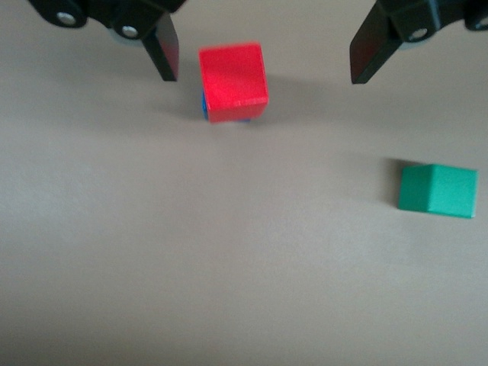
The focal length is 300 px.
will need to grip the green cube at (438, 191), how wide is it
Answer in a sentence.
The real width of the green cube at (438, 191) is roughly 48 mm.

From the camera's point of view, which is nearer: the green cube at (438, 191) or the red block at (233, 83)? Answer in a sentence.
Between the green cube at (438, 191) and the red block at (233, 83), the lens is nearest to the red block.

